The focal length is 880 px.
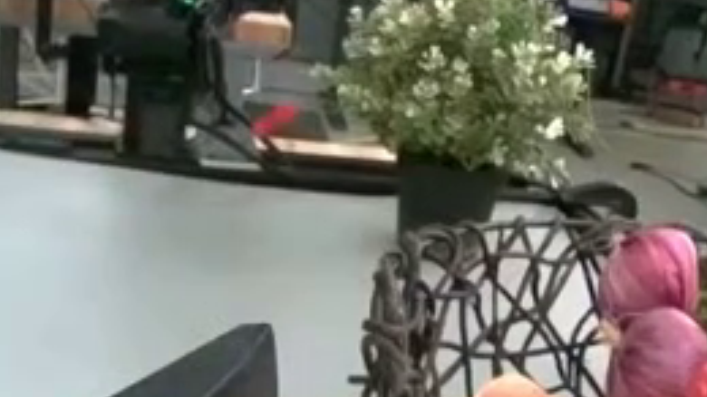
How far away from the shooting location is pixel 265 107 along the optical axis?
0.791 metres

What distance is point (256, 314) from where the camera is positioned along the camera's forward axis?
0.540m

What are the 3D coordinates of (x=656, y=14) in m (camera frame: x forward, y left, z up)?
(4.675, -1.659, 1.008)

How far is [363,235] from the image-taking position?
69.2 cm

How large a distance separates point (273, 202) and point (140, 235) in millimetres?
131

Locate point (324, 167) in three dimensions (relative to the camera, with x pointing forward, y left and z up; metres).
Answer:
(0.797, 0.022, 0.028)

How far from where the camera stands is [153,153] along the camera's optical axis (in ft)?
2.472

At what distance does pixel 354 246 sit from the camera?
0.665 metres

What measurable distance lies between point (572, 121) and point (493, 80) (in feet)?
0.261

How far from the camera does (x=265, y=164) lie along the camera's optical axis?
77.1cm

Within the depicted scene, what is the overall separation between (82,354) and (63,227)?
17.3cm

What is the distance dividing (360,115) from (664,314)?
312mm

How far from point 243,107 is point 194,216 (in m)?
0.133

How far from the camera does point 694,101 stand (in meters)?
4.758

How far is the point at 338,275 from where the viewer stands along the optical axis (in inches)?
24.00

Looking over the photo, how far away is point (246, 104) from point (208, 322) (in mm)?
295

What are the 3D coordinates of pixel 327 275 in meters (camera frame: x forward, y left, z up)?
(0.608, 0.015, -0.052)

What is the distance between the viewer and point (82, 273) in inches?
22.11
